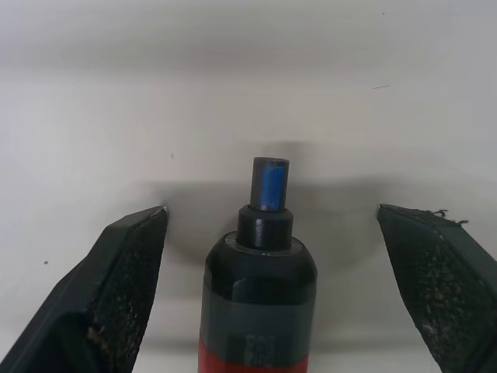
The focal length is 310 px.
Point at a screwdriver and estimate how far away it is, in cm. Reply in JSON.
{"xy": [261, 287], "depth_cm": 7.9}
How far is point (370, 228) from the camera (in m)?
0.10
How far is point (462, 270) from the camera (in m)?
0.06
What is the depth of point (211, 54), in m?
0.10
